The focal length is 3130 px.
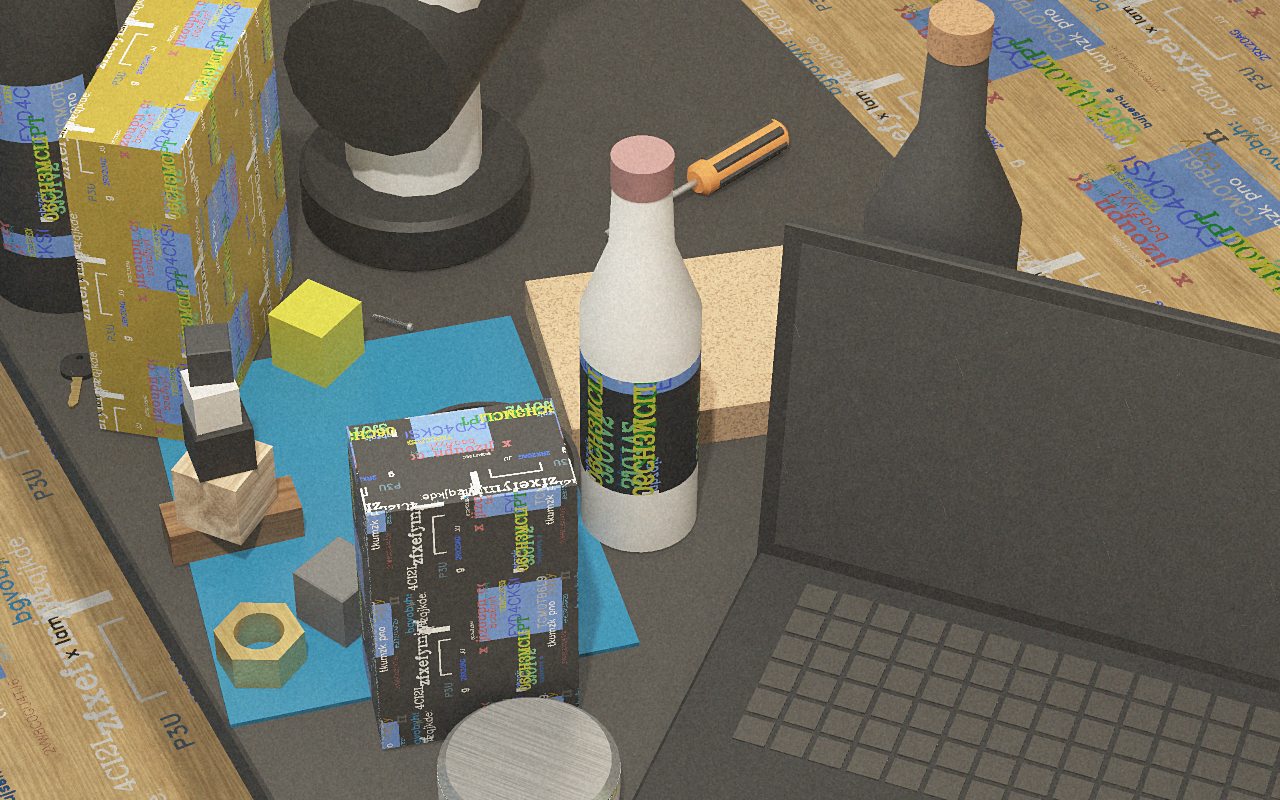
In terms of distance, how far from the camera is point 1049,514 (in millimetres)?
1505

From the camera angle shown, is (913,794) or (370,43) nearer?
(913,794)

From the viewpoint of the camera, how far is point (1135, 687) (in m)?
1.517

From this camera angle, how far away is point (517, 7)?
1.745 meters

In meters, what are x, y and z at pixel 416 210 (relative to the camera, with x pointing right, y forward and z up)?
(-0.125, 1.753, 0.106)

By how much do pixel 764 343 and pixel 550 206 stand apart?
19.3cm

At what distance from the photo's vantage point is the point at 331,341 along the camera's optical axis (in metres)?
1.676

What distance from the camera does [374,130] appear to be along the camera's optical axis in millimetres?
1715

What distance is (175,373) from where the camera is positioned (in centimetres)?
162.4

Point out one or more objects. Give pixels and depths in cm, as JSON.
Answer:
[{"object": "block", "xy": [220, 448], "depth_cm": 153.8}, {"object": "screwdriver", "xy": [734, 159], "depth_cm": 181.7}]

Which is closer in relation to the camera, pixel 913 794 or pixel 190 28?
pixel 913 794

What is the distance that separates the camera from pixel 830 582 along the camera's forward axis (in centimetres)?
156.9

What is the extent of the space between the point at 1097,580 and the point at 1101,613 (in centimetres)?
2.0

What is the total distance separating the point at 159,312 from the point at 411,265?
202mm

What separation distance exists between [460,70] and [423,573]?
0.365 m

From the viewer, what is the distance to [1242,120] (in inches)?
115.75

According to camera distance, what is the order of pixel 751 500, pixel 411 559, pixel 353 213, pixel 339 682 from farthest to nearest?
pixel 353 213
pixel 751 500
pixel 339 682
pixel 411 559

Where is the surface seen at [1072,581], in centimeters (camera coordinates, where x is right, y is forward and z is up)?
(21.0, 152.2, -8.8)
